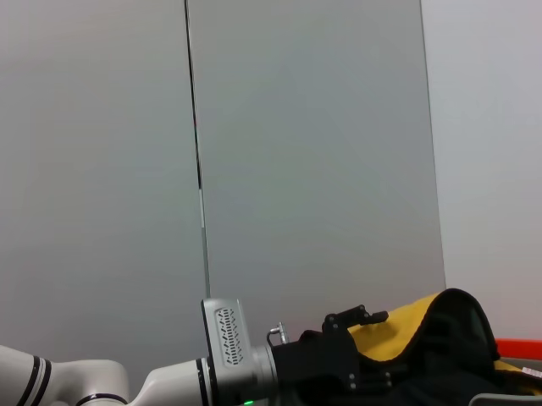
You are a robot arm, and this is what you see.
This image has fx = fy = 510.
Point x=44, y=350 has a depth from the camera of 734 mm.
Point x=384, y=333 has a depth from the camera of 571 mm.
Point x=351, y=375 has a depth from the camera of 480 mm.
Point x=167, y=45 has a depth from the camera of 800 mm.
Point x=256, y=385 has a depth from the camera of 468 mm.
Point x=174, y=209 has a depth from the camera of 799 mm.
